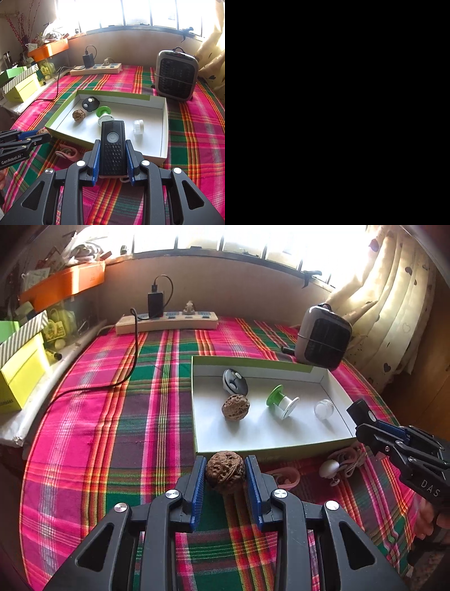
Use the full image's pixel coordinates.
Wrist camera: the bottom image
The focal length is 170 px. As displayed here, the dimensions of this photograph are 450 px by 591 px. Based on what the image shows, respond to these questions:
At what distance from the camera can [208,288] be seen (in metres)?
0.428

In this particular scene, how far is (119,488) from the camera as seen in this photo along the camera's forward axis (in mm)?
131

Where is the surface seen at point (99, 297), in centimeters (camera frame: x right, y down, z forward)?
(-39.8, -37.8, 33.9)

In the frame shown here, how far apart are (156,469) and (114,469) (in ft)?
0.147

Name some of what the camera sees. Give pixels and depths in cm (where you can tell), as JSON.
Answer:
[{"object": "power strip", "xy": [168, 320], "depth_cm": 34.2}, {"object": "small clear jar", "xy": [323, 409]}, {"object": "brown walnut", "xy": [225, 473], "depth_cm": 10.2}, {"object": "pink band", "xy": [284, 475]}, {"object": "round black key fob", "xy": [234, 382], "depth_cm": 22.1}]

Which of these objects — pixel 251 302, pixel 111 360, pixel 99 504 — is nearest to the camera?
pixel 99 504

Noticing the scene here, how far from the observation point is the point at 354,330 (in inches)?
19.40

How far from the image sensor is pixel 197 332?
1.170ft

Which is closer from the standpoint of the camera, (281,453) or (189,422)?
(281,453)

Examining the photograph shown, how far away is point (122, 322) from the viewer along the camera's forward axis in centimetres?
32.0

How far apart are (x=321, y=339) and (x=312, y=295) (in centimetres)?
35.6

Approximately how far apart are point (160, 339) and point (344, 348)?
39.1cm

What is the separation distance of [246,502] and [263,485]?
2.86 inches

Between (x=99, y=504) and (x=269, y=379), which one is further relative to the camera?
(x=269, y=379)

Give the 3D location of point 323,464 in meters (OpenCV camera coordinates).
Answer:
(0.109, 0.053, 0.165)

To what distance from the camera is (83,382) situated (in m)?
0.206

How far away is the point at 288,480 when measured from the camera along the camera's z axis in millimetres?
147

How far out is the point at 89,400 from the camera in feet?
0.618
